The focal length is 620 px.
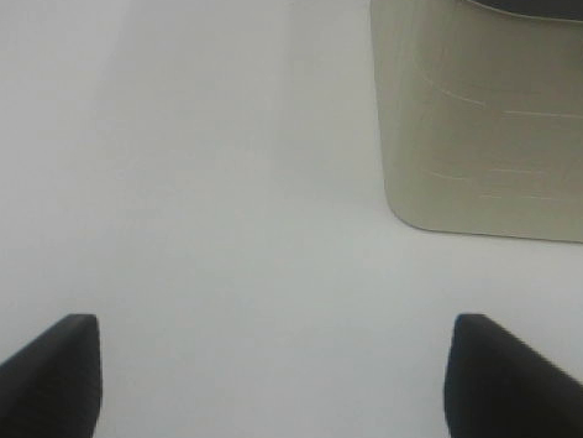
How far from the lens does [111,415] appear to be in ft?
1.17

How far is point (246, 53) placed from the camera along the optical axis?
1.873 feet

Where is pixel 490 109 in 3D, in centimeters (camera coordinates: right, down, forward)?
(11.3, -6.2, 35.5)

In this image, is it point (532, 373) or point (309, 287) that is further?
point (309, 287)

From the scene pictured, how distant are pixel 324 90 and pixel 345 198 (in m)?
0.12

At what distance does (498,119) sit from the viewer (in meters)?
0.36

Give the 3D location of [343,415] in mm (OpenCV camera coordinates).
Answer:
(31, 115, 369)

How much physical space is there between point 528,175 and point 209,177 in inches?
8.91

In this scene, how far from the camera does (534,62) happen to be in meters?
0.32

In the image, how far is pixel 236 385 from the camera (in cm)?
37.4

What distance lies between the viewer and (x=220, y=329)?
0.40 m

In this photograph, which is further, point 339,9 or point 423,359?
point 339,9

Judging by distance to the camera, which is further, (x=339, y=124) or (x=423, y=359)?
(x=339, y=124)

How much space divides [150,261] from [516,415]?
352 mm

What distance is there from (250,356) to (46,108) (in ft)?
0.91

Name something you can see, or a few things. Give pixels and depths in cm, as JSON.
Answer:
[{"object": "bin", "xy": [509, 107], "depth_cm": 35.2}]

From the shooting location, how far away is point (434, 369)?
0.39 metres

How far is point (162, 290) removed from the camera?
1.341ft
